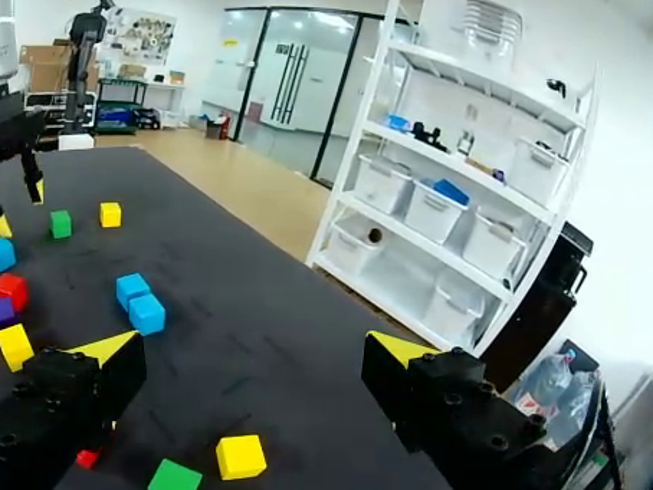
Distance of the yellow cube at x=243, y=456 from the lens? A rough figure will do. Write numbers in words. Eighteen centimetres.
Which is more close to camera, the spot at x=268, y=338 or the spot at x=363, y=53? The spot at x=268, y=338.
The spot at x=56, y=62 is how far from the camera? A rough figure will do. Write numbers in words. One hundred ninety-five centimetres.
